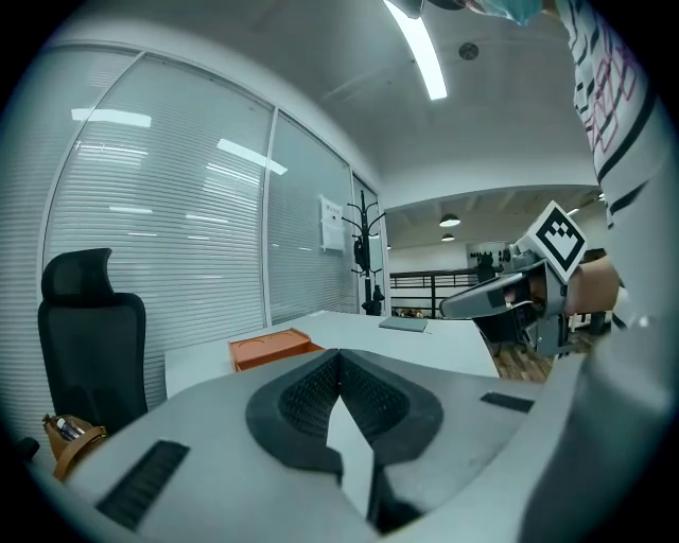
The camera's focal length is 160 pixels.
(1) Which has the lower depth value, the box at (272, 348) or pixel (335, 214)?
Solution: the box at (272, 348)
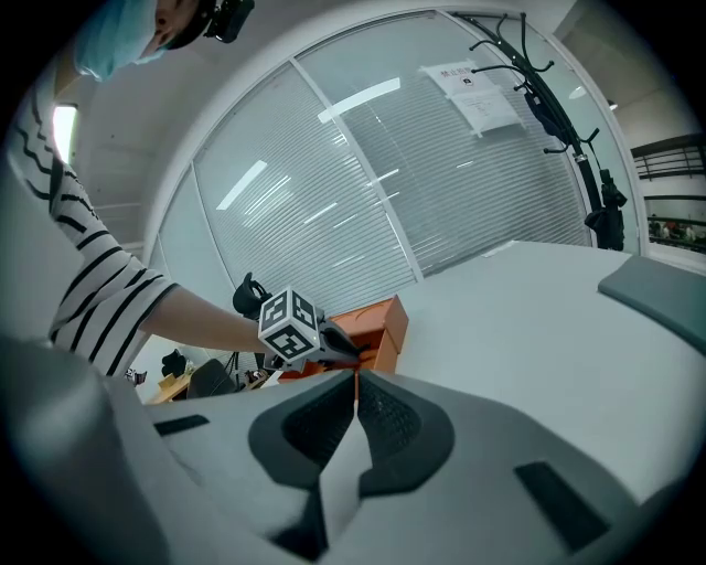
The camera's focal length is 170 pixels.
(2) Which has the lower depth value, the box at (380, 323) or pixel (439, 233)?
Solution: the box at (380, 323)
